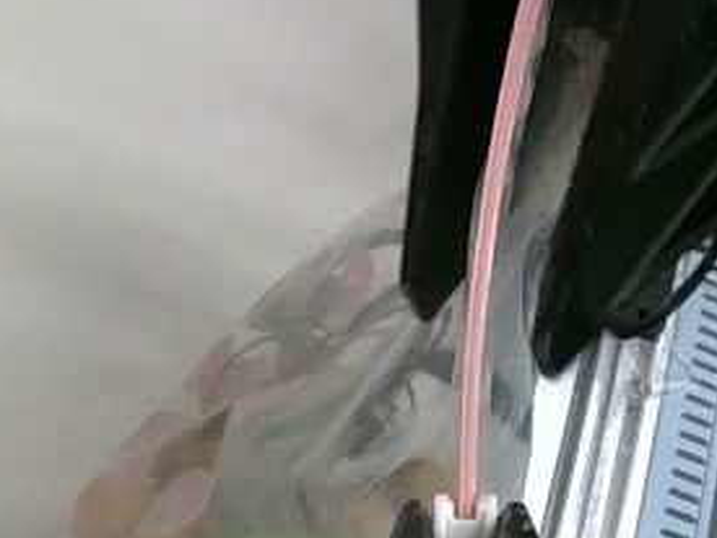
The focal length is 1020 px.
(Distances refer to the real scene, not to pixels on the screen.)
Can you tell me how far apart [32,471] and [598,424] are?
27.0 cm

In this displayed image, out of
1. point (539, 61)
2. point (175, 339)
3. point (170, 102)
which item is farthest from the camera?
point (170, 102)

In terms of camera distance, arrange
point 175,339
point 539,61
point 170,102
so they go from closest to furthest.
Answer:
1. point 539,61
2. point 175,339
3. point 170,102

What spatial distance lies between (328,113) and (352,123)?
0.013 meters

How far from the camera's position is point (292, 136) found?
54.7 centimetres

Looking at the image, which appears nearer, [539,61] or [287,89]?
[539,61]

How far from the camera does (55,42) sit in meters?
0.537

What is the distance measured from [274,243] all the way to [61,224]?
98 mm

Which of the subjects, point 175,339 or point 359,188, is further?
point 359,188

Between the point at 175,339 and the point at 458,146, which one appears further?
the point at 175,339

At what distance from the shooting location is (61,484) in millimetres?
434

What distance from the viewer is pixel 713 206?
17.7cm

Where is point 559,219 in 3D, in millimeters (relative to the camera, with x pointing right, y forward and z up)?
(35, 176, 9)

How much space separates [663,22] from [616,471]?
0.381 metres

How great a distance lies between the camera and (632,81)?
6.29 inches

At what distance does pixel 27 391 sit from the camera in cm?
45.0

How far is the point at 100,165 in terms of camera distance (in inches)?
20.10

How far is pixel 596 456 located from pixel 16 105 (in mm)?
328

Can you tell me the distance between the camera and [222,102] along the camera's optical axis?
0.546 m

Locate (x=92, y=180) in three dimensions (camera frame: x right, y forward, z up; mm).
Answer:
(-125, 506, 41)

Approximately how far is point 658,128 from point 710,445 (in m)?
0.399

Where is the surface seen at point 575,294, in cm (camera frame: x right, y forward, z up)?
(3.8, 17.8, -0.4)

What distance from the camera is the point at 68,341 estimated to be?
1.526 feet
